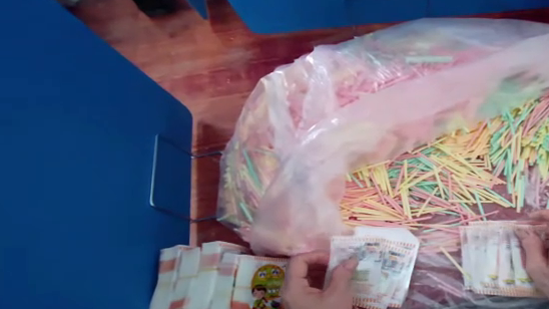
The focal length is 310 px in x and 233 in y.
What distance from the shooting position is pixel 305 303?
0.900ft

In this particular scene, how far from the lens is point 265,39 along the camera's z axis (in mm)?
750

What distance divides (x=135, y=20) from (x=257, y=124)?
2.031 feet

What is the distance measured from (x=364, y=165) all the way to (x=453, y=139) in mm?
135

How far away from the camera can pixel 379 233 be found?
0.35 m

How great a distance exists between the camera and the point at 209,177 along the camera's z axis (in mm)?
564

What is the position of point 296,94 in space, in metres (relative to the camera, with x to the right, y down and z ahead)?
(0.033, -0.102, 0.461)

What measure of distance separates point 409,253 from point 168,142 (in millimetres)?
396

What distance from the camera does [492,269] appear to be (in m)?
0.26

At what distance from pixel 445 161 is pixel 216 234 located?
0.35 meters

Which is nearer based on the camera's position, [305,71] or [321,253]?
[321,253]

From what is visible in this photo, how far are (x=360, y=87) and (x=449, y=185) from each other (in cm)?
20.4

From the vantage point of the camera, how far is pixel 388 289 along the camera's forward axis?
309 mm

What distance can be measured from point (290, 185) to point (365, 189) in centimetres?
11.0

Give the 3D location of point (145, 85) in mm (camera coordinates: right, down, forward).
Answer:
(-155, -114, 560)

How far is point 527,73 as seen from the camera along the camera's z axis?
351mm

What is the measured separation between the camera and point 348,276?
303 mm

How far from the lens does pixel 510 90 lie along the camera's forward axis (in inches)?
14.42

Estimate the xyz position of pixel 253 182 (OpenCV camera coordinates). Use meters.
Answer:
(-0.022, 0.046, 0.410)
